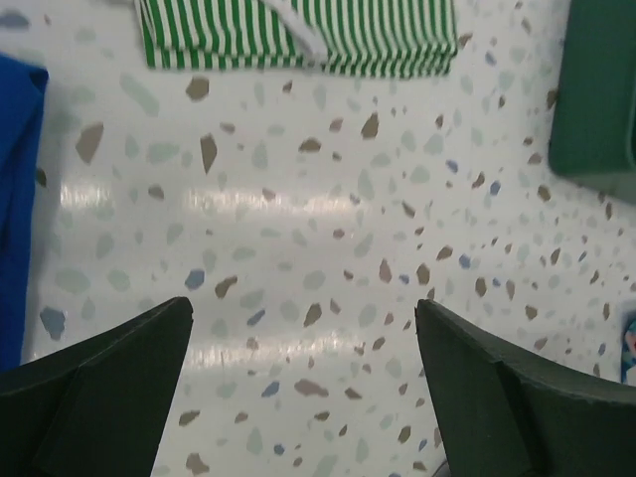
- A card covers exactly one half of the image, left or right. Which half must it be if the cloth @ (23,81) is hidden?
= left
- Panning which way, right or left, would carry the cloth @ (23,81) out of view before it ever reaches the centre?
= right
